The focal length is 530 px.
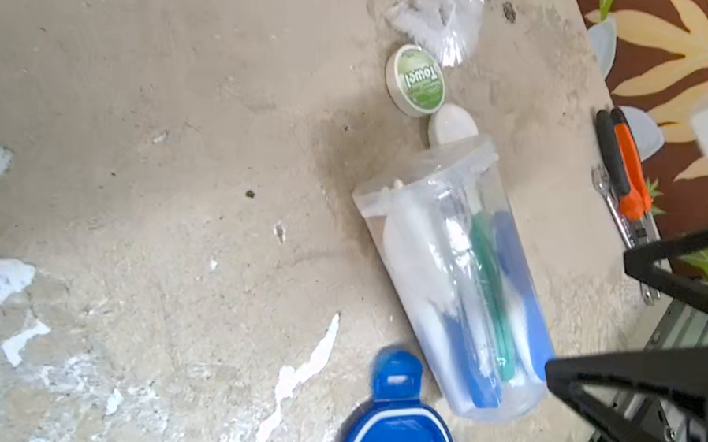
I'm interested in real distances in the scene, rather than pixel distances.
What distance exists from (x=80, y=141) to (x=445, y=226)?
16.6 centimetres

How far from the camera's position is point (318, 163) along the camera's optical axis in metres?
0.310

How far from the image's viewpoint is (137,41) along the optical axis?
10.42 inches

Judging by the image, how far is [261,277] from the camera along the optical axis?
0.279 m

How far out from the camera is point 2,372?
21.7 cm

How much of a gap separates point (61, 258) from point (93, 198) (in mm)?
26

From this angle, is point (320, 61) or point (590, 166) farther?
point (590, 166)

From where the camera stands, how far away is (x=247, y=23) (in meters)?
0.299

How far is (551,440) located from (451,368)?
15.3 cm

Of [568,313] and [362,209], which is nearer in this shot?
[362,209]

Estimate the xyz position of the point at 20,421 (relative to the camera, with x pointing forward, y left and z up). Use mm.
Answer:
(217, 118, -68)

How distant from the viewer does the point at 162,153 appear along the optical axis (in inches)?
10.32

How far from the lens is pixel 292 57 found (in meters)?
0.313

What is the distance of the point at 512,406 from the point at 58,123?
0.832 feet

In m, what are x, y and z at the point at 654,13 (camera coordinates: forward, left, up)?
(0.544, -0.339, 0.219)

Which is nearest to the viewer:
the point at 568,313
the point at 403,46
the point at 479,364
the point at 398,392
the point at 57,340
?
the point at 57,340

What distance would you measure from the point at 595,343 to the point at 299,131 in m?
0.317

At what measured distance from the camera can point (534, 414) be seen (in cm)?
38.1

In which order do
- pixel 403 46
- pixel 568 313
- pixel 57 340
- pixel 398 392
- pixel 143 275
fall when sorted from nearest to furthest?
1. pixel 57 340
2. pixel 143 275
3. pixel 398 392
4. pixel 403 46
5. pixel 568 313

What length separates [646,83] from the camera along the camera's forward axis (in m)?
0.574

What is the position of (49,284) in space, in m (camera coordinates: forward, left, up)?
(0.229, 0.116, -0.023)

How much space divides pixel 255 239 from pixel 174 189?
4.4 centimetres

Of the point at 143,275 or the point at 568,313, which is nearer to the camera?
the point at 143,275
